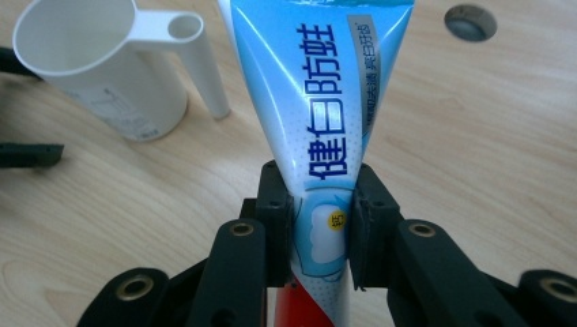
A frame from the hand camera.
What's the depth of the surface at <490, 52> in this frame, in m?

Around 0.276 meters.

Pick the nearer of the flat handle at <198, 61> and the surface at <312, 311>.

The surface at <312, 311>.

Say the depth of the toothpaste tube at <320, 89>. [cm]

Around 7.8 centimeters.

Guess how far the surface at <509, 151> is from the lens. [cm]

Around 24.0 centimeters.

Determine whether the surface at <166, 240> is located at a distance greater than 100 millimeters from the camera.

Yes.

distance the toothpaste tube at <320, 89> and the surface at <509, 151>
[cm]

Around 23.7 centimeters.

